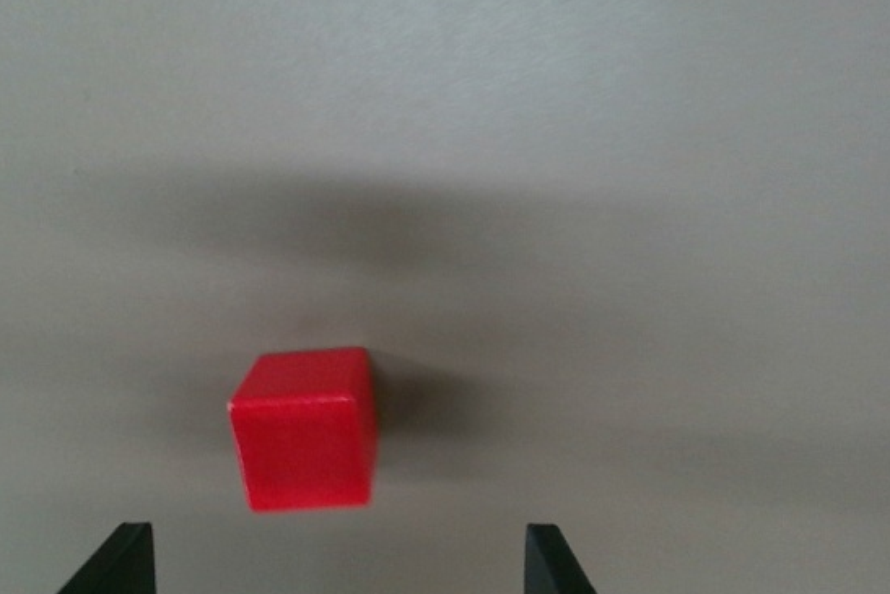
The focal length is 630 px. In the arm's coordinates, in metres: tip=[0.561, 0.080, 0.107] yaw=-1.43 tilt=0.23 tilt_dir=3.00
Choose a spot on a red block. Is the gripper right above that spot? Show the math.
Red block: pixel (303, 428)
Where the gripper would land: (367, 394)
Error right in the picture ≈ -0.023 m
Error up in the picture ≈ -0.007 m
Picture right, in the arm's axes = (cos(yaw), sin(yaw)) = (cos(-1.43), sin(-1.43)) = (0.140, -0.990)
Picture up, in the arm's axes = (-sin(yaw), cos(yaw)) = (0.990, 0.140)
Move = error right · picture right + error up · picture up = -0.023 · (0.140, -0.990) + (-0.007) · (0.990, 0.140) = (-0.010, 0.022) m
Goal = tip + move = (0.561, 0.080) + (-0.010, 0.022) = (0.551, 0.102) m
Distance to move = √((-0.010)² + 0.022²) = 0.024 m
Lined up (within 0.02 m)? 0.024 ≥ 0.02, so no
